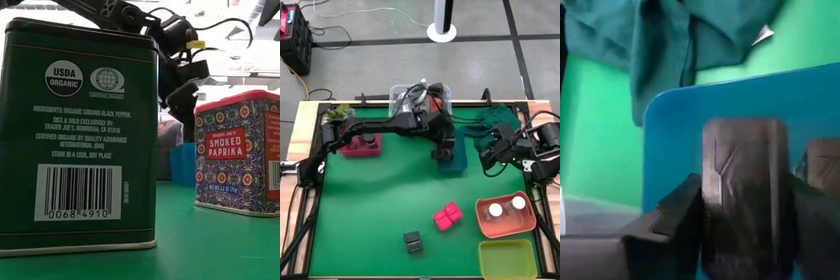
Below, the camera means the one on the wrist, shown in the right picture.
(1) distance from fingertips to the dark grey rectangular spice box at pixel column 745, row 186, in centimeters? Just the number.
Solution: 2.3
